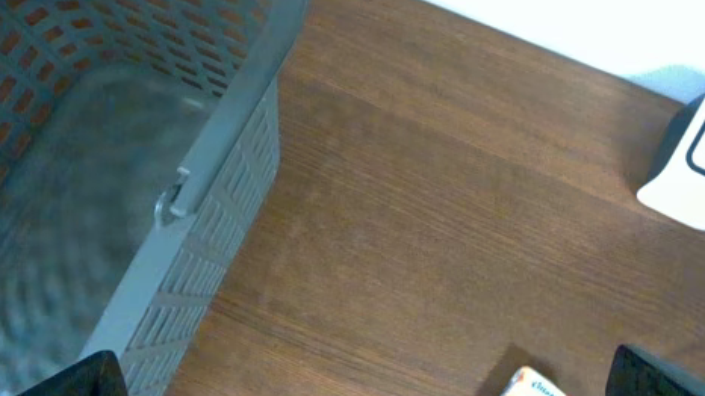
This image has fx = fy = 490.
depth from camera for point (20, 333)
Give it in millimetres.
464 millimetres
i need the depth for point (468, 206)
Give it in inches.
20.6 inches
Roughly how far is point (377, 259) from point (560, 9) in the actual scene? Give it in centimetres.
33.2 centimetres
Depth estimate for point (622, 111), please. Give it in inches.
21.8 inches
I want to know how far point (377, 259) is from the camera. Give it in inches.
20.0 inches
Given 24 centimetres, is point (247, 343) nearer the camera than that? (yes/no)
No
